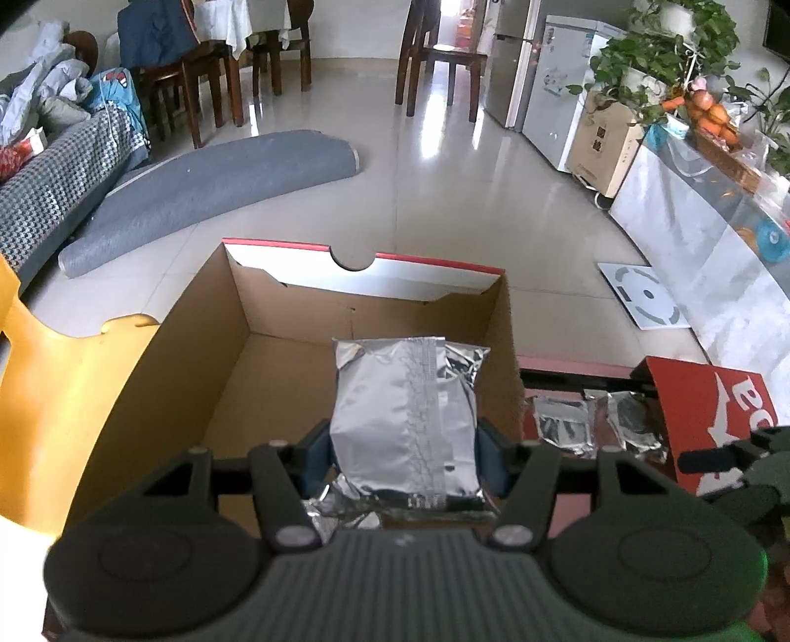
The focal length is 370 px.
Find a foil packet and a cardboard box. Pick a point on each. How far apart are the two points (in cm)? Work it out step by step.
Foil packet: pixel (404, 418), depth ≈ 13.4 cm
Cardboard box: pixel (607, 141), depth ≈ 104.9 cm
Offset in the image plane ≈ 105.6 cm
Depth offset = 104.9 - 13.4 = 91.5 cm
Distance = sqrt(offset in the image plane^2 + depth offset^2) = sqrt(105.6^2 + 91.5^2) = 139.7 cm
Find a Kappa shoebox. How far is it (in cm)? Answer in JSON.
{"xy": [237, 371], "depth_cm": 33.1}
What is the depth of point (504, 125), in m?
1.749
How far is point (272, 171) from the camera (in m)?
0.987
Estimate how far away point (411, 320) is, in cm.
31.4
